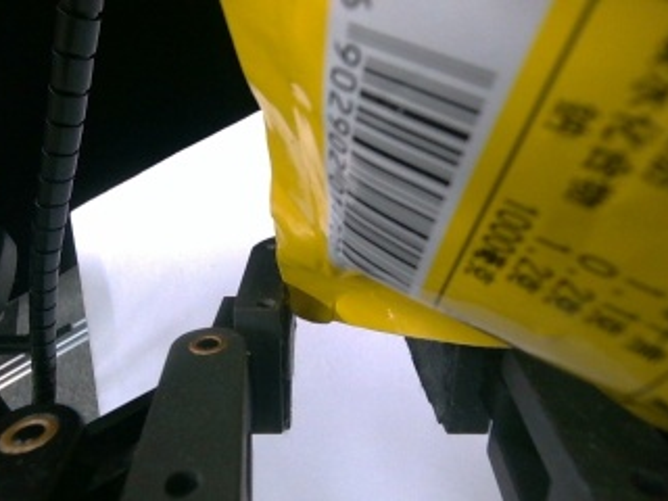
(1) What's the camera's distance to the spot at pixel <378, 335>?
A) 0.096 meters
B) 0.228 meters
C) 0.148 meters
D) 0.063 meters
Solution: B
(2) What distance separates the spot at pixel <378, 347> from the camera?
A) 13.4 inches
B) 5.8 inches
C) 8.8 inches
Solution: C
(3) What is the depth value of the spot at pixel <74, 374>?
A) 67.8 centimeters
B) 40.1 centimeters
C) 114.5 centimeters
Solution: C
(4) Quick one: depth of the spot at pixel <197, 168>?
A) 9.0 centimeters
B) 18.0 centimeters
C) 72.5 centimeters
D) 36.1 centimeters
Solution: D
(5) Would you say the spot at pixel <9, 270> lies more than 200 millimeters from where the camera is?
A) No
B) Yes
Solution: B
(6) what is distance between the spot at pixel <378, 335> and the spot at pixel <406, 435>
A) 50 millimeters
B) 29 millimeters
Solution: A
